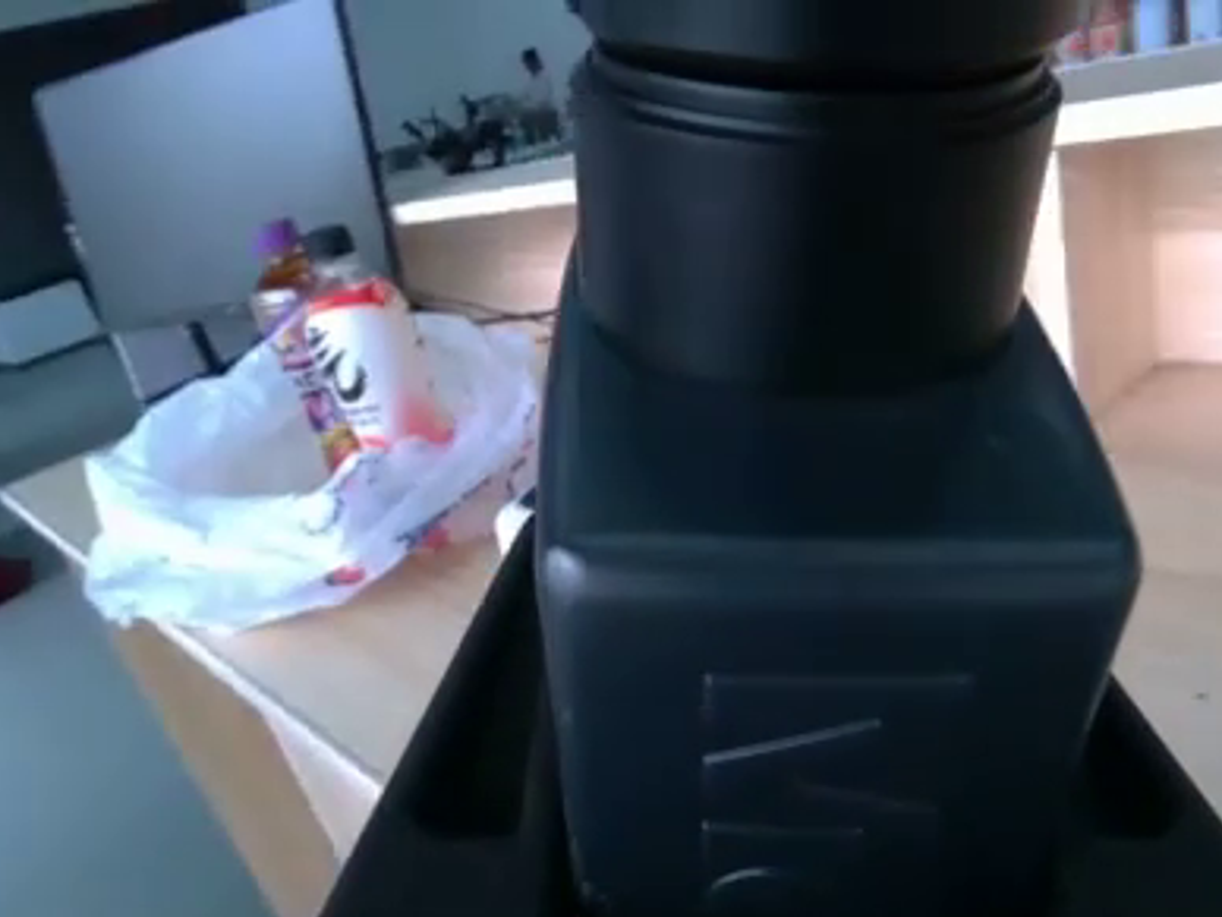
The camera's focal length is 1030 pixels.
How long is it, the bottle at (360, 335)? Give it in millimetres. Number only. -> 130
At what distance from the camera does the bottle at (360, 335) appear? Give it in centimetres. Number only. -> 60.4
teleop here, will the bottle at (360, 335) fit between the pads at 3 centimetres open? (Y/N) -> N
